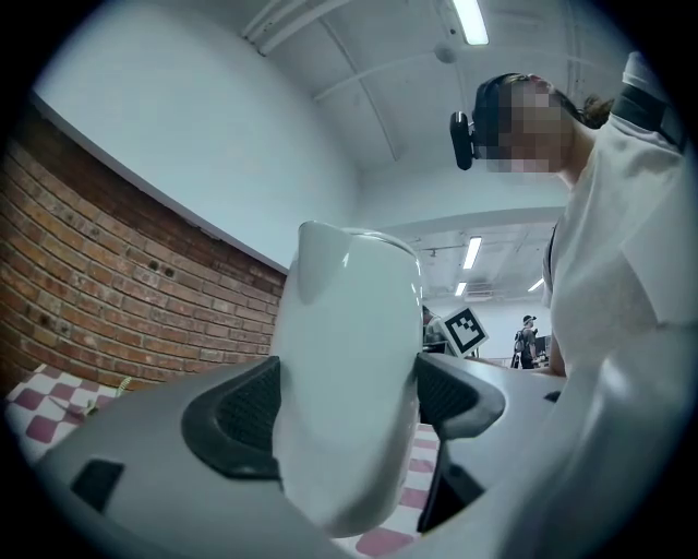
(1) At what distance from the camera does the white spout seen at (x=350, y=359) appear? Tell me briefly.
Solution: Roughly 0.07 m from the viewpoint.
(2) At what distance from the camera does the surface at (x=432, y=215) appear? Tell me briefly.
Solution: Roughly 1.31 m from the viewpoint.
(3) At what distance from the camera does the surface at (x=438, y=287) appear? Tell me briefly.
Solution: Roughly 5.09 m from the viewpoint.
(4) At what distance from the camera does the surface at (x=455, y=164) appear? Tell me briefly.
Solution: Roughly 1.35 m from the viewpoint.
